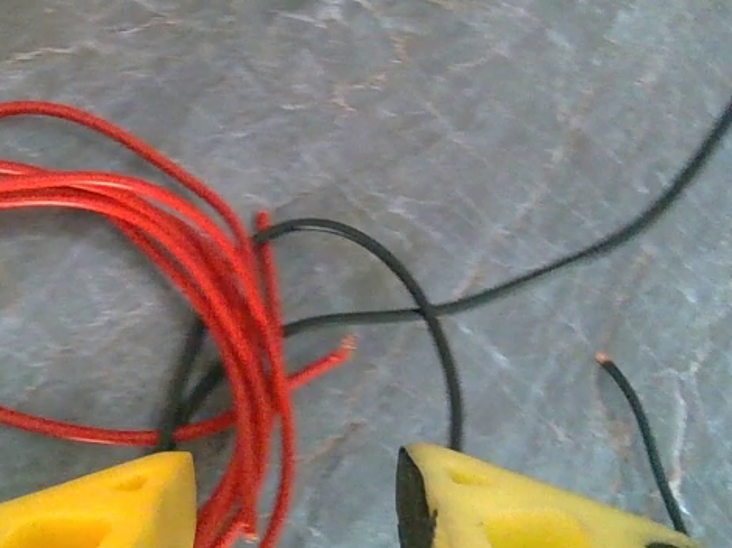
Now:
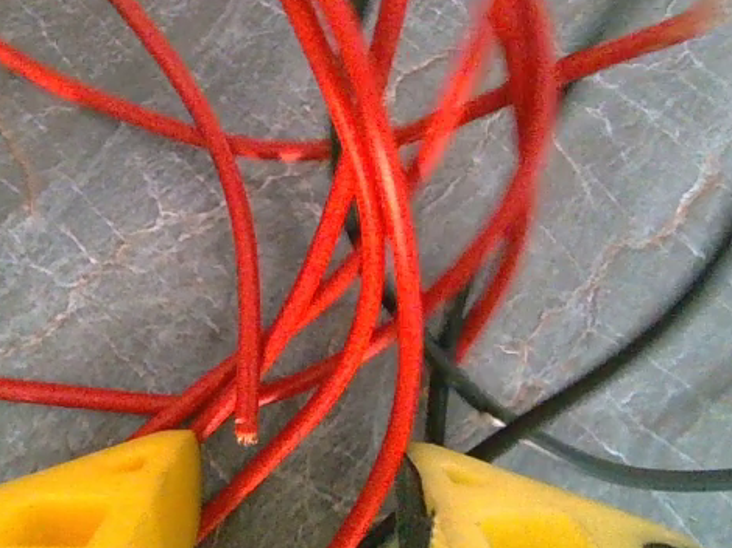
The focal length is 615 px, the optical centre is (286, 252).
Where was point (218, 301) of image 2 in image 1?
[144, 373]
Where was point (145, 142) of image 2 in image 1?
[91, 261]
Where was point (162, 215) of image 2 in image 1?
[104, 313]
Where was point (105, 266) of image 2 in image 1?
[63, 351]
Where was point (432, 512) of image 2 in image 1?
on the gripper
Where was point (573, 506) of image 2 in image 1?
on the gripper
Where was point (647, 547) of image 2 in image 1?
on the gripper
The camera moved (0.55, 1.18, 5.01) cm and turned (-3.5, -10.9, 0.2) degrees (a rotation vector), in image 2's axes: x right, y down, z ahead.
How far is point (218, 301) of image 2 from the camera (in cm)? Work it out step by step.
In image 1: (144, 373)
Lens distortion: small
Corrected for the turn = (144, 373) rotated by (3.5, 10.9, -0.2) degrees = (265, 332)
Shift in x = 265 - 218 = 47 px
Pixels from centre = 265 - 286 = -21 px
Depth = (focal length * move right - pixels from centre * move ahead) / shift = (615 * 0.55 - (-21) * 5.01) / 47 = (338.25 - (-105.21)) / 47 = 443.46 / 47 = 9.4 cm
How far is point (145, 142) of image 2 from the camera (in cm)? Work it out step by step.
In image 1: (91, 261)
Lens distortion: small
Corrected for the turn = (91, 261) rotated by (3.5, 10.9, -0.2) degrees = (214, 224)
Shift in y = 224 - 142 = 82 px
Pixels from centre = 224 - 252 = -28 px
Depth = (focal length * move down - pixels from centre * move ahead) / shift = (615 * 1.18 - (-28) * 5.01) / 82 = (725.7 - (-140.28)) / 82 = 865.98 / 82 = 10.6 cm
